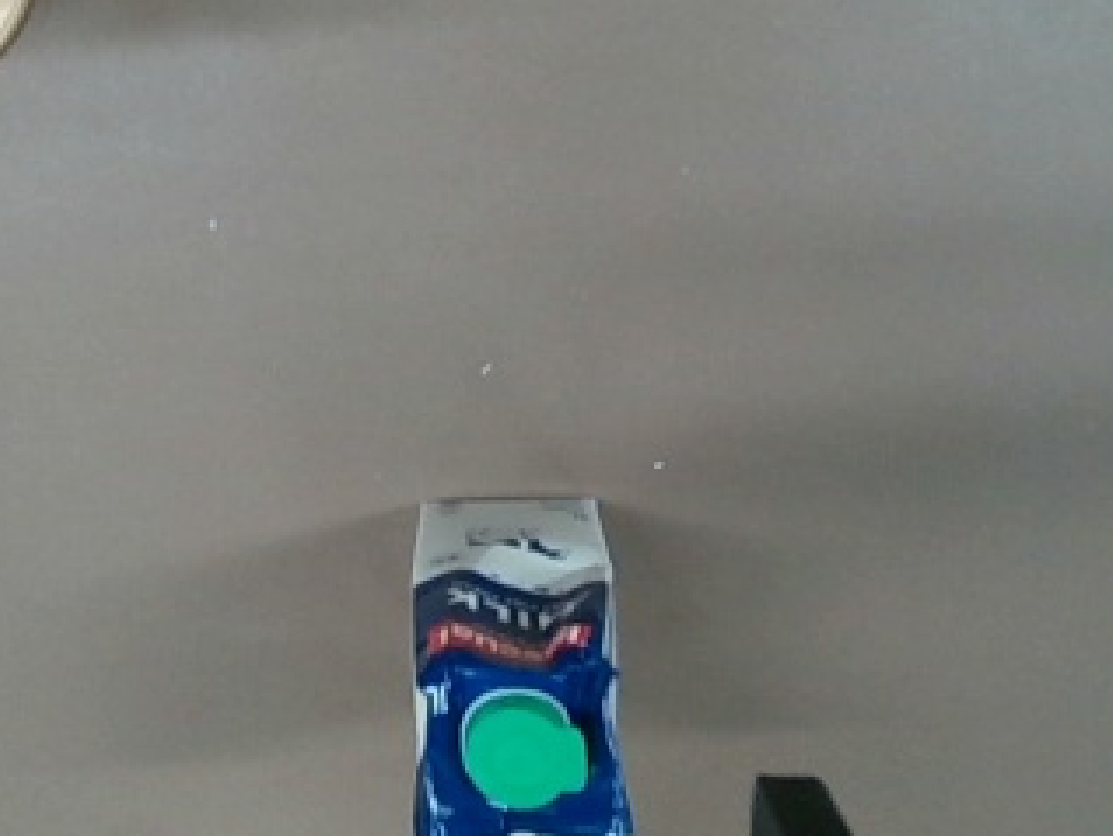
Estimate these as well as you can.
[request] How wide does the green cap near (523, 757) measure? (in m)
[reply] 0.035 m
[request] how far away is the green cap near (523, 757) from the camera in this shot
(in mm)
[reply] 388 mm
